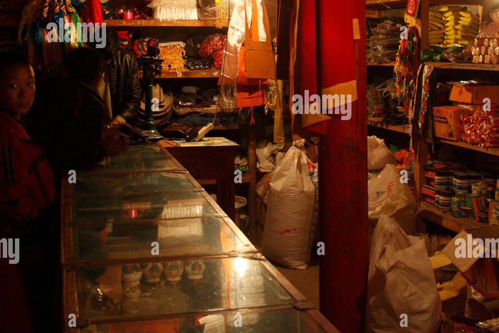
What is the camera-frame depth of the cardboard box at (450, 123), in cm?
452.3
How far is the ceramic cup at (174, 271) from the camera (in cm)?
192.2
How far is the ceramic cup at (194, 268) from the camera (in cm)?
193.6
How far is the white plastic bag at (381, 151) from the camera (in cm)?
535.2
